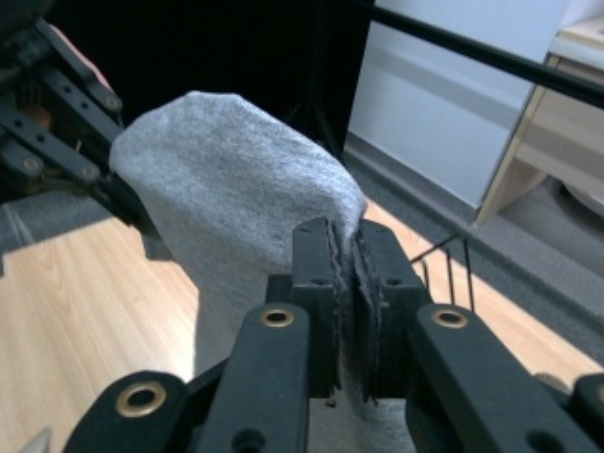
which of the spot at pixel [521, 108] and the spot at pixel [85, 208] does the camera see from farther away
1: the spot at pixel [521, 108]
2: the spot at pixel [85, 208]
2: the spot at pixel [85, 208]

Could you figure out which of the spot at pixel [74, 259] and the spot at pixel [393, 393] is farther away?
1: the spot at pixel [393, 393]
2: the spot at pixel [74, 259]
2: the spot at pixel [74, 259]

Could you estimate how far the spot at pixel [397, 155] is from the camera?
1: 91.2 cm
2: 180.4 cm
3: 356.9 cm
2: 180.4 cm

